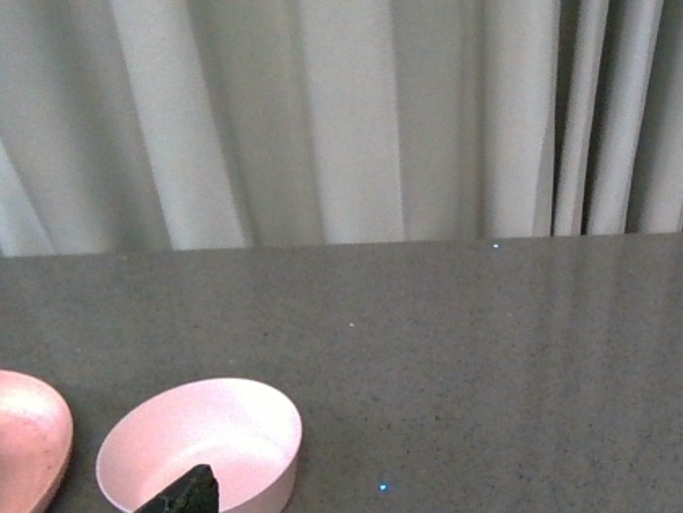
how far is the hand from the bowl at pixel <231, 424> at the finger tips
=> Roughly 36.9 cm.
